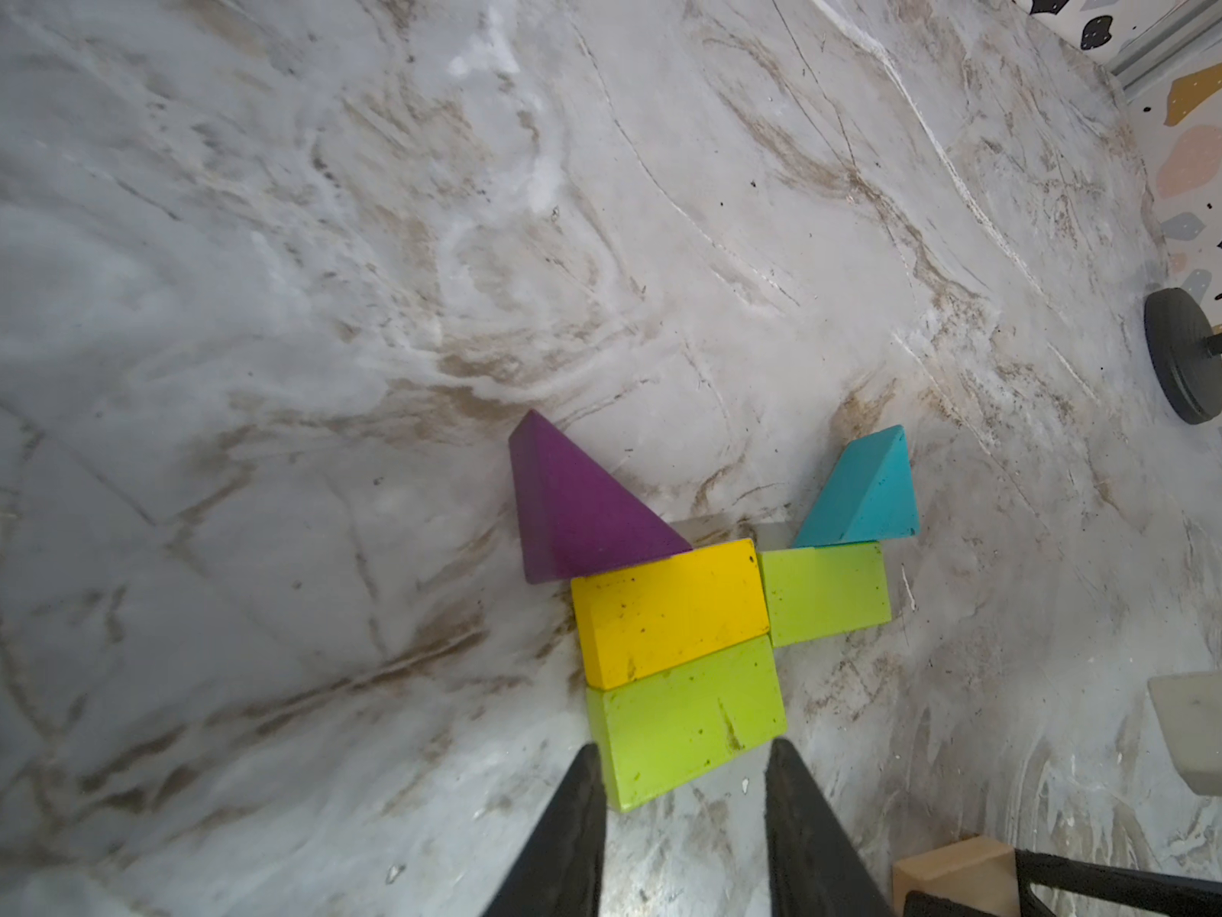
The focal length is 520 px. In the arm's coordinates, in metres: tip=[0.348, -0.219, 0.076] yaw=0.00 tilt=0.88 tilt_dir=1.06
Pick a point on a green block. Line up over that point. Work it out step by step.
Green block: pixel (688, 708)
Spot straight below the gripper: (574, 718)
Gap right in the picture ~ 0.029 m
Gap up in the picture ~ 0.002 m
Picture right, in the arm's axes = (cos(yaw), sin(yaw)) = (cos(0.00), sin(0.00)) = (1.000, 0.000)
Picture up, in the arm's axes = (-sin(yaw), cos(yaw)) = (0.000, 1.000)
Move = gap right * picture right + gap up * picture up = 0.029 * (1.000, 0.000) + 0.002 * (0.000, 1.000) = (0.029, 0.002) m
Goal = tip + move = (0.348, -0.219) + (0.029, 0.002) = (0.377, -0.217) m
Length of the move = sqrt(0.029**2 + 0.002**2) = 0.029 m
Already lined up (within 0.02 m)? 0.029 >= 0.02, so no
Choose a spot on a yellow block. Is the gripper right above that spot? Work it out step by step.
Yellow block: pixel (669, 611)
Spot straight below the gripper: (574, 718)
Gap right in the picture ~ 0.022 m
Gap up in the picture ~ 0.028 m
Picture right, in the arm's axes = (cos(yaw), sin(yaw)) = (cos(0.00), sin(0.00)) = (1.000, 0.000)
Picture up, in the arm's axes = (-sin(yaw), cos(yaw)) = (0.000, 1.000)
Move = gap right * picture right + gap up * picture up = 0.022 * (1.000, 0.000) + 0.028 * (0.000, 1.000) = (0.022, 0.028) m
Goal = tip + move = (0.348, -0.219) + (0.022, 0.028) = (0.370, -0.191) m
Length of the move = sqrt(0.022**2 + 0.028**2) = 0.036 m
Lined up (within 0.02 m)? 0.036 >= 0.02, so no
